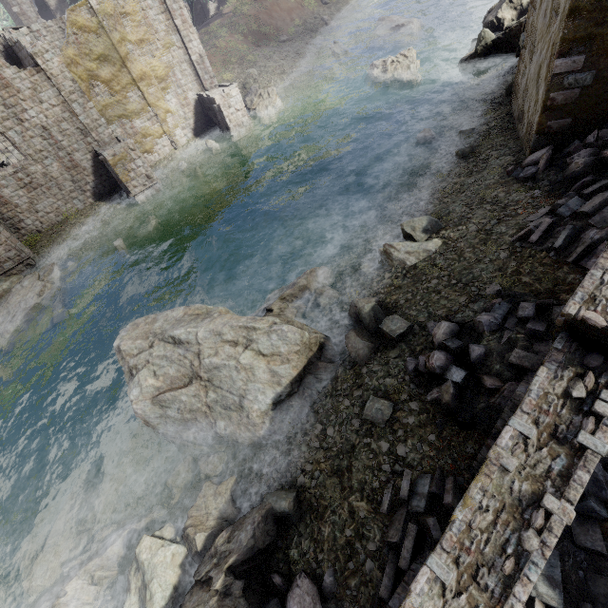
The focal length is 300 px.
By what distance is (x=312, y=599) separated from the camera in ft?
18.3

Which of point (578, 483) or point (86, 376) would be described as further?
point (86, 376)

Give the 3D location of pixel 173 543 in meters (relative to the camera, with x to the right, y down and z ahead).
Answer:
(-3.25, 5.96, 7.55)

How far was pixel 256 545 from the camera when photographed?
6.48 meters

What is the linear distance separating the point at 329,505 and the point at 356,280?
740 centimetres

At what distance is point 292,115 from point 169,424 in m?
25.1

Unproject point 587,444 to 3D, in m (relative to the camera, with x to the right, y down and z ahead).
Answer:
(3.44, 1.70, 3.69)

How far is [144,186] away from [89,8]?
10670 millimetres

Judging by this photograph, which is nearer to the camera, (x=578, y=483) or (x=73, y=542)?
(x=578, y=483)

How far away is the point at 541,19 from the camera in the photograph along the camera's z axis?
10.5m

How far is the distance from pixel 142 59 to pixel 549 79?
82.3 feet

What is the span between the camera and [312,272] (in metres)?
11.9

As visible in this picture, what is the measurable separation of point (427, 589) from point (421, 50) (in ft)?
115

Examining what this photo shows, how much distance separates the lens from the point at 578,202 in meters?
7.95

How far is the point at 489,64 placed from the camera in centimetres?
1897

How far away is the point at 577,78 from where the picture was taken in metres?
9.13

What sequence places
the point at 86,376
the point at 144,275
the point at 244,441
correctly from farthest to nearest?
the point at 144,275, the point at 86,376, the point at 244,441

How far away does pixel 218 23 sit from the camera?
36750 mm

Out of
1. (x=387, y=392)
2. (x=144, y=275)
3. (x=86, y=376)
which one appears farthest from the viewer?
(x=144, y=275)

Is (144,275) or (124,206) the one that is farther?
(124,206)

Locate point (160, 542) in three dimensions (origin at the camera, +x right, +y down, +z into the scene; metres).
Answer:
(-3.57, 5.93, 7.54)

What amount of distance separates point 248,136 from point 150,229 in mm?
11370

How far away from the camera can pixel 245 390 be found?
902cm
